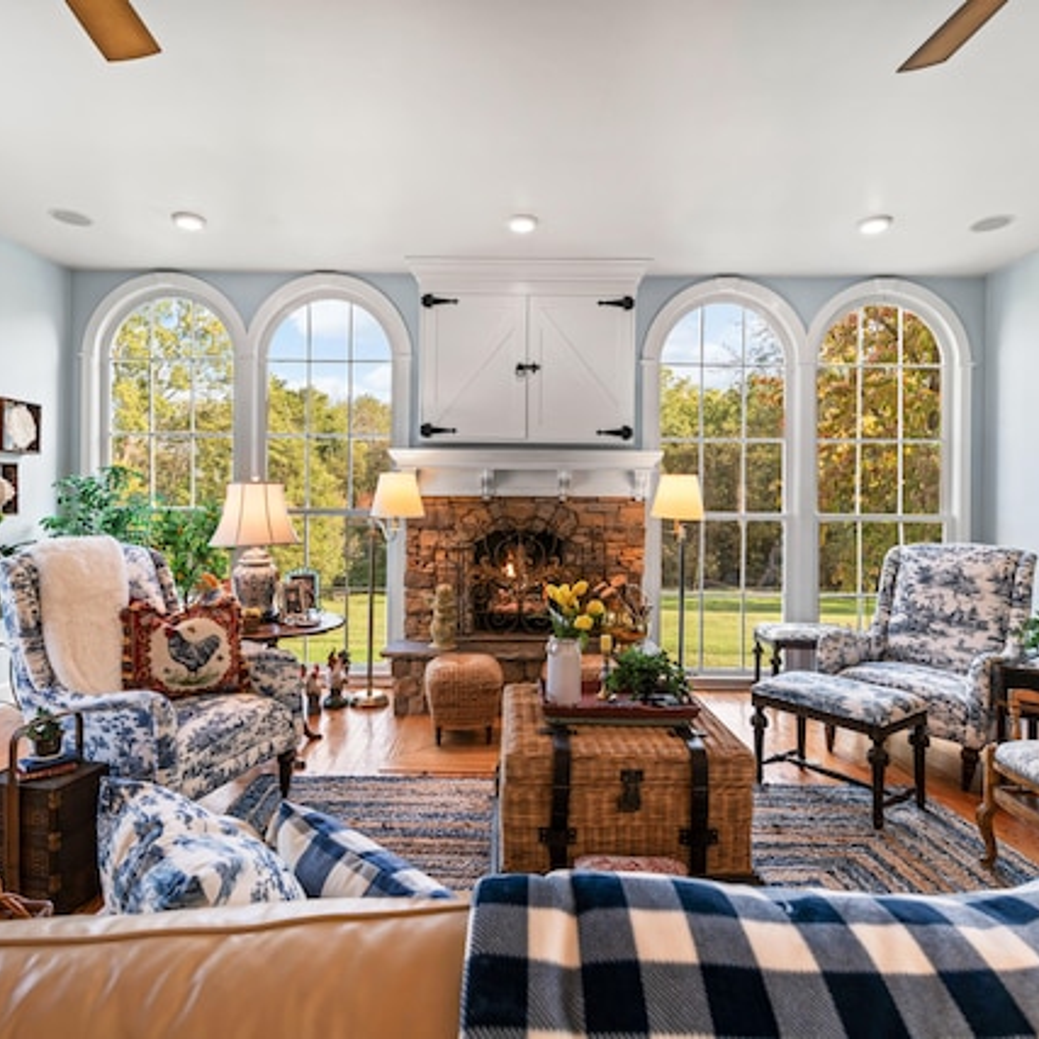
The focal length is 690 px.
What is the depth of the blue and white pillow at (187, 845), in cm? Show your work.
Edges: (100, 887), (302, 887)
True size ≈ 24.9 cm
Apparent size = 302 - 100 = 202 px
Distance = focal length × true size / apparent size = 690 × 24.9 / 202 = 85.1 cm
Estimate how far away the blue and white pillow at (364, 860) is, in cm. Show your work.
Edges: (280, 804), (448, 898)
True size ≈ 25.4 cm
Apparent size = √((448 - 280)² + (898 - 804)²) = 193 px
Distance = focal length × true size / apparent size = 690 × 25.4 / 193 = 90.8 cm
